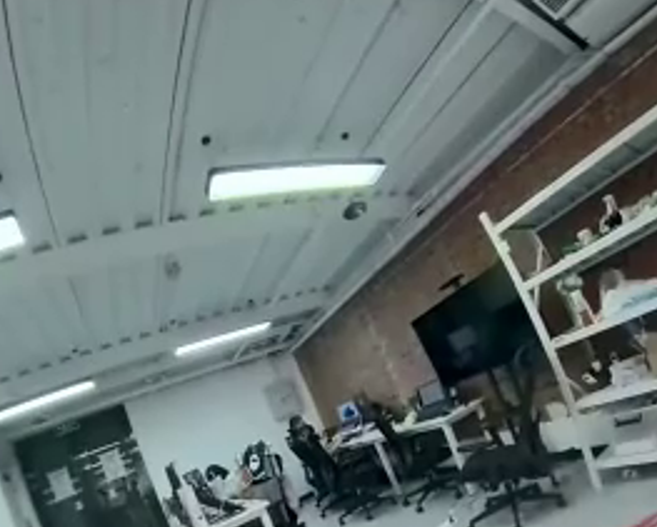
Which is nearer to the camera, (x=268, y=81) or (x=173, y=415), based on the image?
(x=268, y=81)

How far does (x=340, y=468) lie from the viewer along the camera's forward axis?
4.166 meters

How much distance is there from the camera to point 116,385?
4.980 m

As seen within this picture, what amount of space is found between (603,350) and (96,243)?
13.371ft

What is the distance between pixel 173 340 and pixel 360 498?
3303mm

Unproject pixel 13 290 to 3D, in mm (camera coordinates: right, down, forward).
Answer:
(-2584, 20, 2602)

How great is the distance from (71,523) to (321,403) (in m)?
4.972

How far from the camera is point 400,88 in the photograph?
300.7 centimetres

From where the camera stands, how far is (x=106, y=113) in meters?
1.998

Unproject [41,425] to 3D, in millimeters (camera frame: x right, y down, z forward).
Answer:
(-4539, 2216, 4528)

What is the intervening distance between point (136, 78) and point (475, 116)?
290.7 cm

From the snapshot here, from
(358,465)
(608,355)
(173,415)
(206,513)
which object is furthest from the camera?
(173,415)

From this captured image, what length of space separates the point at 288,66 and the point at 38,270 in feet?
7.301

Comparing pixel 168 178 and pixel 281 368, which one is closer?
pixel 168 178

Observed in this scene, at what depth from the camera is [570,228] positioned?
3102mm

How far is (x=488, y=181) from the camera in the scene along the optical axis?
3.799 m

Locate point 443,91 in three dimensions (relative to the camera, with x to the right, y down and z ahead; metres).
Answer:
(0.916, -1.412, 3.195)

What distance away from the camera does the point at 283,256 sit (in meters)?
4.709

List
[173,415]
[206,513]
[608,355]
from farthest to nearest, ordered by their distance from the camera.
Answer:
[173,415] → [608,355] → [206,513]

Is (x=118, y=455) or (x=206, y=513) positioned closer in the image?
(x=206, y=513)

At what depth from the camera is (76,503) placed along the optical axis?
13.551 feet

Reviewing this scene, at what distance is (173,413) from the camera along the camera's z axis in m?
5.229

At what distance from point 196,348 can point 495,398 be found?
3.796 metres
